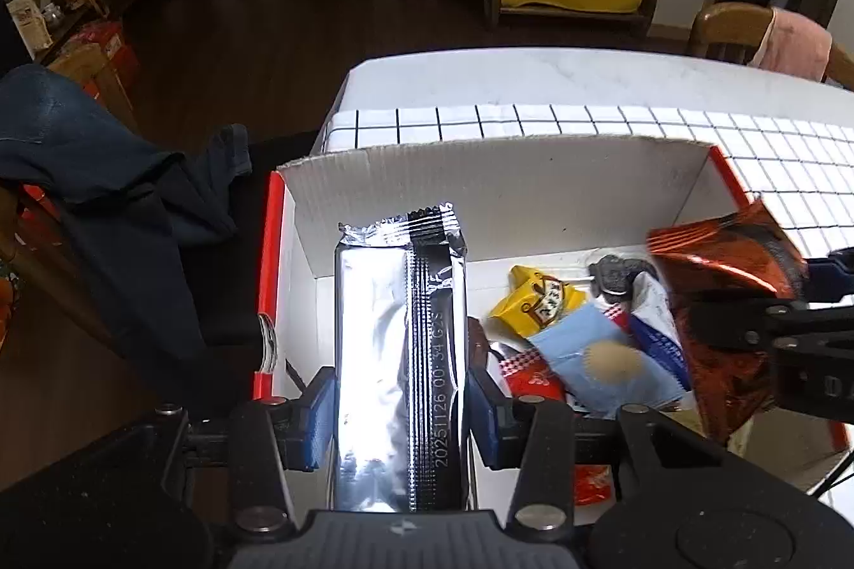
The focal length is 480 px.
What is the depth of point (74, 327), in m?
1.17
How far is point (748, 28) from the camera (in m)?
0.60
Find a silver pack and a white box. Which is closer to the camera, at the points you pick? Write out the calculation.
Silver pack: pixel (394, 350), depth ≈ 15.0 cm
White box: pixel (490, 197), depth ≈ 29.6 cm
Depths: 15.0 < 29.6
Answer: silver pack
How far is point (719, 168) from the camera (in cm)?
25.5
